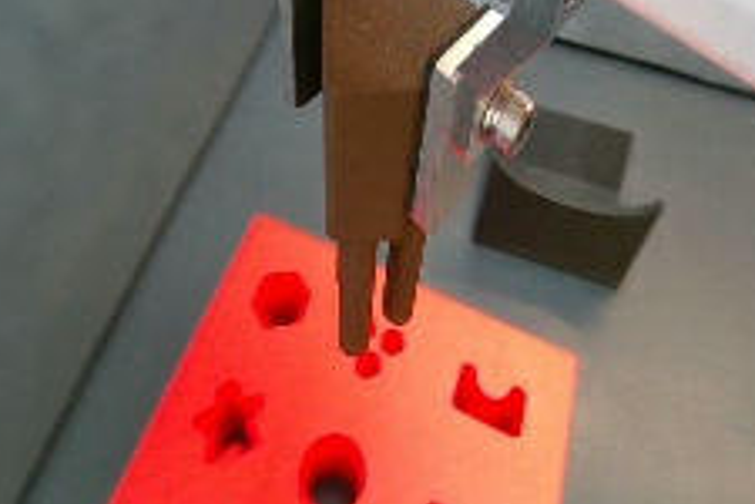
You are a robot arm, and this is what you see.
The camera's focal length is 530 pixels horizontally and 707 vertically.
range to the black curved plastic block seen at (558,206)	0.384 m.
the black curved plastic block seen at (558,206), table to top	0.063 m.
